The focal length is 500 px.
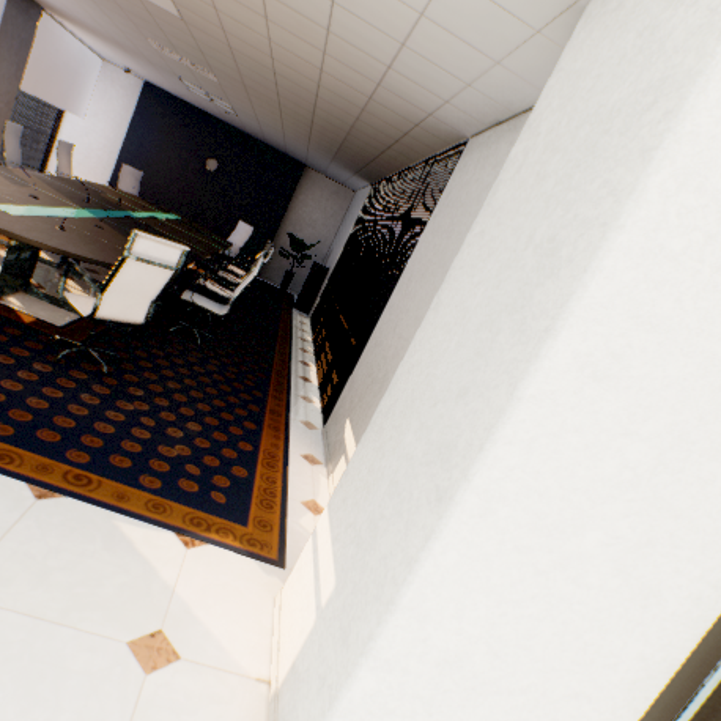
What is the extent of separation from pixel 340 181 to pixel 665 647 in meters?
12.0

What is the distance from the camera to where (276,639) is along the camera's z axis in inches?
87.3

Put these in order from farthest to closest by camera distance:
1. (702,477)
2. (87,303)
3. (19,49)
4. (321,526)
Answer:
(19,49) → (87,303) → (321,526) → (702,477)

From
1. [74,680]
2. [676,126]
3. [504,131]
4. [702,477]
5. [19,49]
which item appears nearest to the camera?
[676,126]

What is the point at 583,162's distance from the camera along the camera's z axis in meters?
1.47

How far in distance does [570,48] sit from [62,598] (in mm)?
2905

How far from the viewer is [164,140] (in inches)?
470

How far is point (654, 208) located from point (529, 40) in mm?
1830

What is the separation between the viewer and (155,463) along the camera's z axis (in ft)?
10.2

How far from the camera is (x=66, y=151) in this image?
8.57 metres

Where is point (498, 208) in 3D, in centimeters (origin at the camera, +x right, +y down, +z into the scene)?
(52, -58, 194)

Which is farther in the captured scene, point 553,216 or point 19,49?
point 19,49

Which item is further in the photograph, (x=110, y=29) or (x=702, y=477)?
(x=110, y=29)

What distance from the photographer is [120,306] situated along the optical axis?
3744mm

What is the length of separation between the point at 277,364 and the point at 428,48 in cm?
409

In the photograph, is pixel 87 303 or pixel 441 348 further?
pixel 87 303

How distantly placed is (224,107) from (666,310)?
10300mm

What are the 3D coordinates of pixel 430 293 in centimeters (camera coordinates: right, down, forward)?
(50, -48, 364)

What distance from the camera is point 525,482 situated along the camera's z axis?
4.44 ft

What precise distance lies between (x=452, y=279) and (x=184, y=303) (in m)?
5.80

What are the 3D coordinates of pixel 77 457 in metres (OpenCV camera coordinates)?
(-1.60, 0.55, 2.81)

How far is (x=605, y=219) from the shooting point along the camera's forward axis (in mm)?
1241

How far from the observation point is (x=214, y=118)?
39.2 feet
